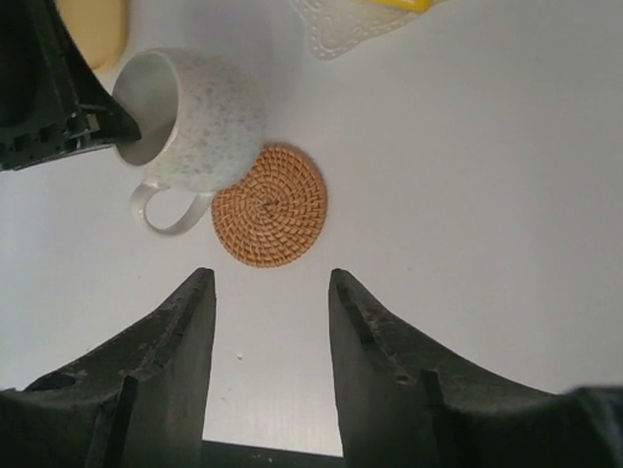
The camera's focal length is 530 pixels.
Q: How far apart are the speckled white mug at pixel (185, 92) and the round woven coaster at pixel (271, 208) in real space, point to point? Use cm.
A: 13.6 cm
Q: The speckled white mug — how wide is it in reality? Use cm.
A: 9.6 cm
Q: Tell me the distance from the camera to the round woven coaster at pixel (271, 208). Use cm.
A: 42.0 cm
